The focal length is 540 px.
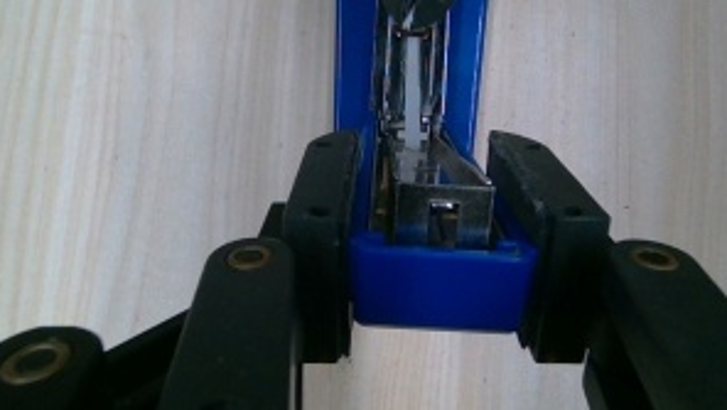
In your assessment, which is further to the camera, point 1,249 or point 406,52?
point 1,249

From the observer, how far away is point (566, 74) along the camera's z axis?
0.198 m

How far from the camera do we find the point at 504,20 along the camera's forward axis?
20.1 centimetres

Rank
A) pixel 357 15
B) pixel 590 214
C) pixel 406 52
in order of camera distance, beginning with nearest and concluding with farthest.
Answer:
pixel 590 214 < pixel 406 52 < pixel 357 15

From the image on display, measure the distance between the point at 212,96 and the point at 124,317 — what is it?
8.6cm

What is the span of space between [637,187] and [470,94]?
72mm

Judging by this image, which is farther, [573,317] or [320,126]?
[320,126]

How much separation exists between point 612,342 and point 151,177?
173 millimetres

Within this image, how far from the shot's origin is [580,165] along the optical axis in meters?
0.194

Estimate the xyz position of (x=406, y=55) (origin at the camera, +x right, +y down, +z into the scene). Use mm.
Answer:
(9, -33, 114)

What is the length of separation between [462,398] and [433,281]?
0.128 metres

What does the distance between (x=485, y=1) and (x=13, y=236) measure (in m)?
0.193

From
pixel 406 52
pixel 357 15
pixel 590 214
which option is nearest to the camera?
pixel 590 214

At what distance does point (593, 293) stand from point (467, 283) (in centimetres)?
1.8

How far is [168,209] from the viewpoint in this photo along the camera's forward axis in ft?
0.654

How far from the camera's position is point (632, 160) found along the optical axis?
19.4cm

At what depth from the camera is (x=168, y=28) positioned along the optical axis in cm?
20.6

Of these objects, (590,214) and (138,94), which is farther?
(138,94)

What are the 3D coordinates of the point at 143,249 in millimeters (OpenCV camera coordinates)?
(-80, 16, 198)

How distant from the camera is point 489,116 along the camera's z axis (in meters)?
0.197

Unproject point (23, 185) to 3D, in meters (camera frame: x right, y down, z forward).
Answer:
(-0.126, -0.008, 0.203)

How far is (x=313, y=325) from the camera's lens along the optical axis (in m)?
0.079

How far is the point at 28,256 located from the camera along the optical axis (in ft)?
0.656
